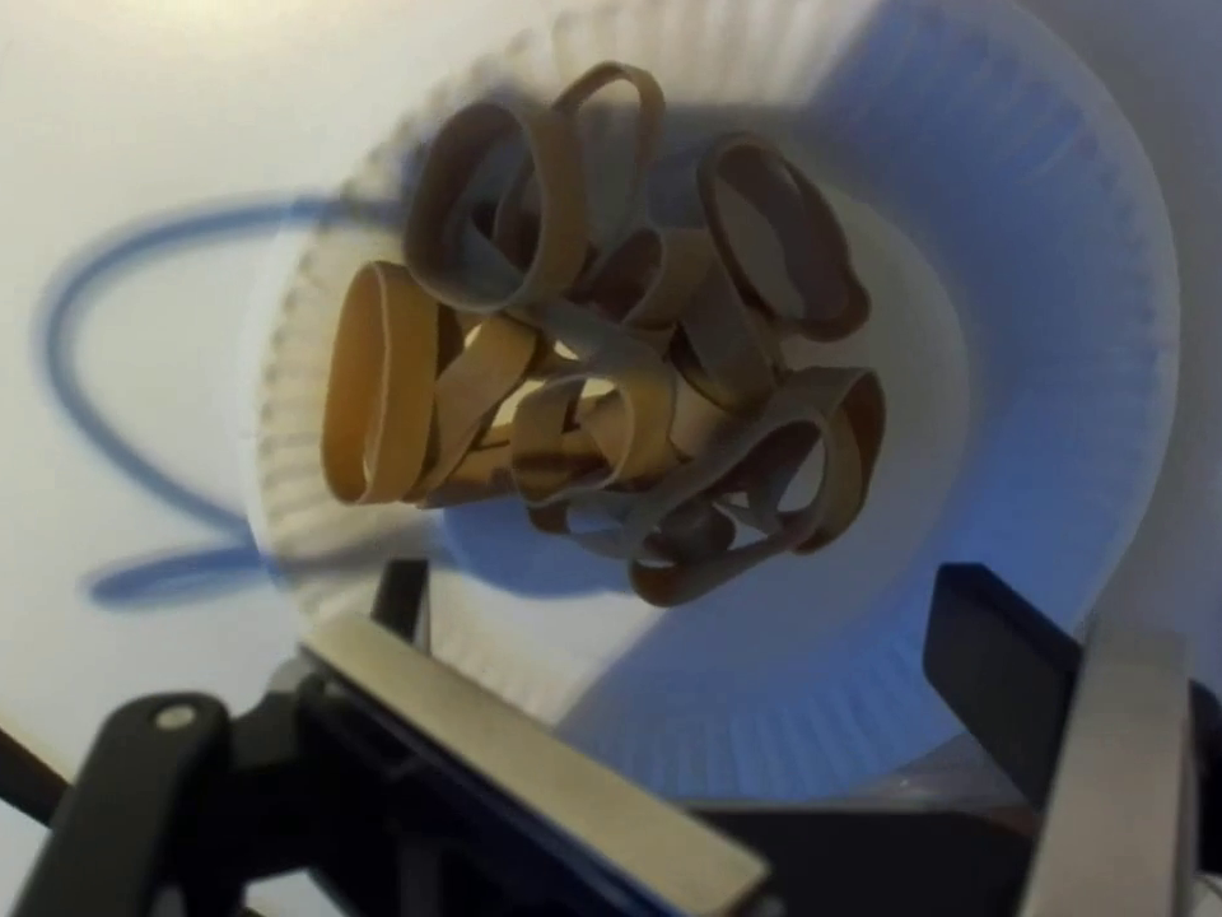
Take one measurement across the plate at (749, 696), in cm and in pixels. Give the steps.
Physical size ≈ 21.5 cm
Edge pixels: (259, 399), (1174, 399)
Size in the image = 1174 - 259 = 915 px
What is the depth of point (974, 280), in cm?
22.0
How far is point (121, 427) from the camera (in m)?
0.236
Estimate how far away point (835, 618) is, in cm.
26.6
